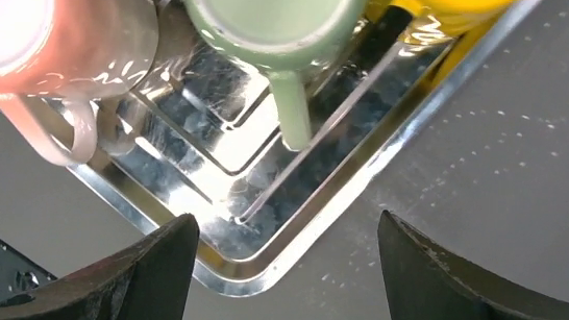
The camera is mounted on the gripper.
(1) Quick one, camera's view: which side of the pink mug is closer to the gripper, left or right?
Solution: Right.
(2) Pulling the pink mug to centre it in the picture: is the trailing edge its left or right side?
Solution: Left.
